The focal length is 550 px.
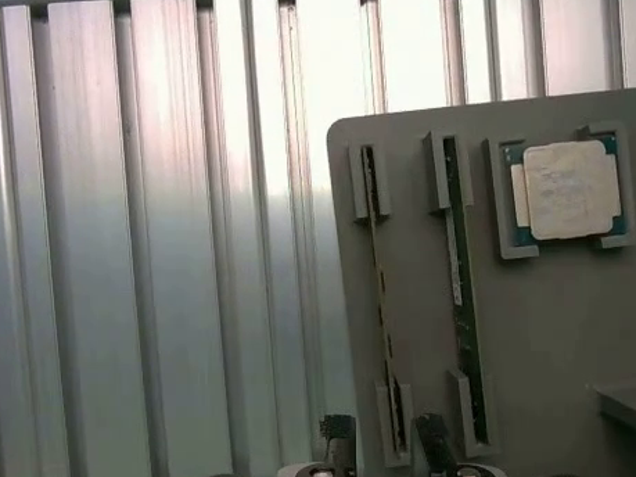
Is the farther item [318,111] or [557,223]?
[318,111]

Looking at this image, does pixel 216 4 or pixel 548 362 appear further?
pixel 216 4

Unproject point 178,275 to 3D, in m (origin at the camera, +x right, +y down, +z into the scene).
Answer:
(-0.067, 0.018, 0.269)

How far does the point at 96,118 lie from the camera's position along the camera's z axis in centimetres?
27.4

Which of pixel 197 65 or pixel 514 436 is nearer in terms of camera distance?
pixel 514 436

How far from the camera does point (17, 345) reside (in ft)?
0.888

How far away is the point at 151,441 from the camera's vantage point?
0.266 metres

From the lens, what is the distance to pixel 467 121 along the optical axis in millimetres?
259

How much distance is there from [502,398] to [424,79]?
15.9cm

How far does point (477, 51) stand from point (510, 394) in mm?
167

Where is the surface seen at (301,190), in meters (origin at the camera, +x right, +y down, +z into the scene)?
(-0.008, -0.023, 0.268)

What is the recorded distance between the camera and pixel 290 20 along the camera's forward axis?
27.7 centimetres

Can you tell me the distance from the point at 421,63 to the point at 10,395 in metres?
0.259

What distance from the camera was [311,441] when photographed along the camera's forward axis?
0.856 ft

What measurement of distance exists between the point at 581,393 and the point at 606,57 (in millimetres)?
165

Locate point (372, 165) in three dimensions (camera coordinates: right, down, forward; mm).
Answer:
(25, -32, 246)

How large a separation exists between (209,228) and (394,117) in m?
0.103

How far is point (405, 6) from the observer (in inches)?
10.67

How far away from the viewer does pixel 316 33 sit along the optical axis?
10.70 inches

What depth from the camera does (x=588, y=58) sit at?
0.265 m

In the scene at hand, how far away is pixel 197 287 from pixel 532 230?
160mm
